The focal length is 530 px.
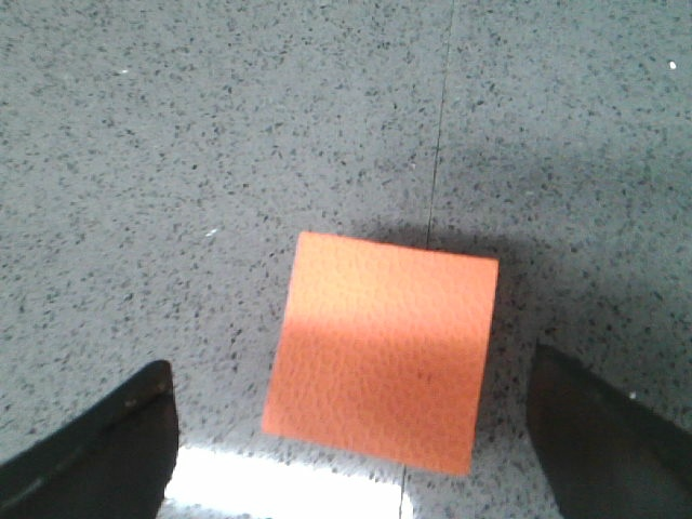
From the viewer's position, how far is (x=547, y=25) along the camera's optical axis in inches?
9.15

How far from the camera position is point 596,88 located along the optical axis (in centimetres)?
22.3

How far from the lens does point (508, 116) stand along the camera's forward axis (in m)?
0.227

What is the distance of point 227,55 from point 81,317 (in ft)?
0.450

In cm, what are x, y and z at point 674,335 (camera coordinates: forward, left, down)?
(20.0, -12.3, 3.3)

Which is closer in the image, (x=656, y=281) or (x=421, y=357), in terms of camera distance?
(x=421, y=357)

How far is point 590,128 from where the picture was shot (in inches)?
8.67

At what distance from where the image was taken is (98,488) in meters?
0.082

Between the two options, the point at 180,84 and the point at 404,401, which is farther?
the point at 180,84

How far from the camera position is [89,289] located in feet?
0.786

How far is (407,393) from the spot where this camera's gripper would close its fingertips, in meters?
0.038

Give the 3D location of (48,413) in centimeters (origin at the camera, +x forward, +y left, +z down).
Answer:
(23.0, 12.6, 7.1)

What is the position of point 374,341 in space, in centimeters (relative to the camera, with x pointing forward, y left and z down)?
(15.5, -0.9, 2.8)

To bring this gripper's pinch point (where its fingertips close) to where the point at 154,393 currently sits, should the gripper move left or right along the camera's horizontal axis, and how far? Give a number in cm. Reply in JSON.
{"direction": "left", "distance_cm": 3.8}

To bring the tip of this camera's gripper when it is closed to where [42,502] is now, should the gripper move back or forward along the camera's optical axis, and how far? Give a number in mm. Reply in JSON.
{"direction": "back", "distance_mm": 49}

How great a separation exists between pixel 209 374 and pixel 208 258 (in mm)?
49

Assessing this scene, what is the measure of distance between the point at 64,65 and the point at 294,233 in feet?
0.488

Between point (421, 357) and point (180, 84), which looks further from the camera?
point (180, 84)

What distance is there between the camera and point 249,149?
242 millimetres

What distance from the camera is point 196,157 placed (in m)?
0.245

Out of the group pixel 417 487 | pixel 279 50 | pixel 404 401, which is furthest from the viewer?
pixel 279 50

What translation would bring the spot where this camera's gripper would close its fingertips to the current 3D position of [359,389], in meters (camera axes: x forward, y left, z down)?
(0.036, -0.002, 0.009)

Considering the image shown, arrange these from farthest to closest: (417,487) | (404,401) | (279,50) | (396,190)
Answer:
(279,50) → (396,190) → (417,487) → (404,401)

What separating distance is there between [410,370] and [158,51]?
20.1 centimetres

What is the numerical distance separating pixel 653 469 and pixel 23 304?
253 millimetres

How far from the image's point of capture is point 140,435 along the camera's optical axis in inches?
3.76
